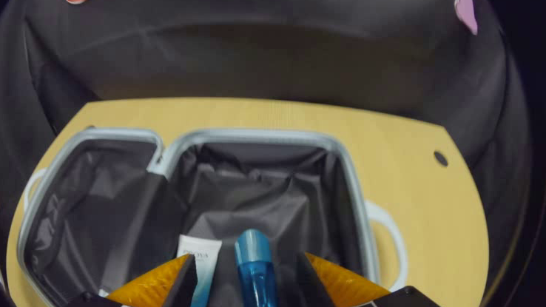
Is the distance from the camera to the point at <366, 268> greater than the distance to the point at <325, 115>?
no
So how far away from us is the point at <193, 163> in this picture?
29.8cm
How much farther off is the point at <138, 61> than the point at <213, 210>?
15.4cm
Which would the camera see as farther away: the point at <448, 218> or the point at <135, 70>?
the point at <135, 70>
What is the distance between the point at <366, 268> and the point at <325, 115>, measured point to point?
40.5cm
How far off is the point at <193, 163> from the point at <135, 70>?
31.7cm
